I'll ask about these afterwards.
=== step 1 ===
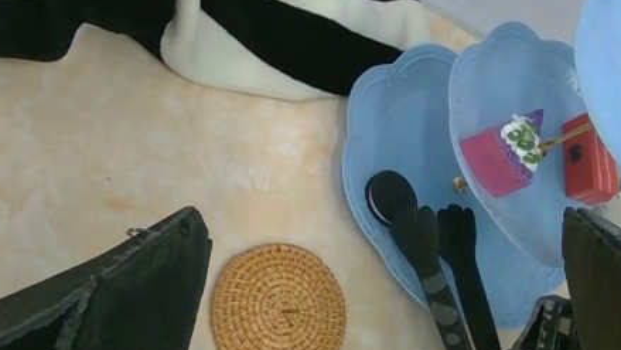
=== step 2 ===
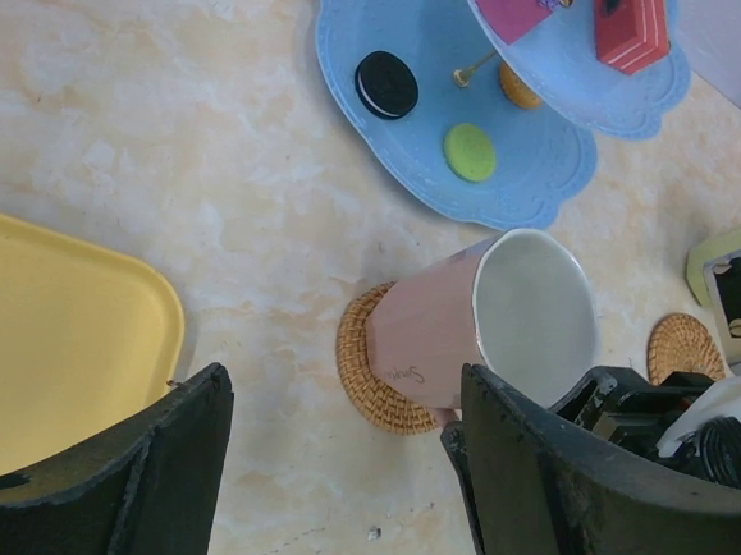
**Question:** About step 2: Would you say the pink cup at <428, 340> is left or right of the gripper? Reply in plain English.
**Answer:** Hmm, right.

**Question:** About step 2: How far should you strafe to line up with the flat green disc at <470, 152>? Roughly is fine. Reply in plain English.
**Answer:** Approximately 9 cm right.

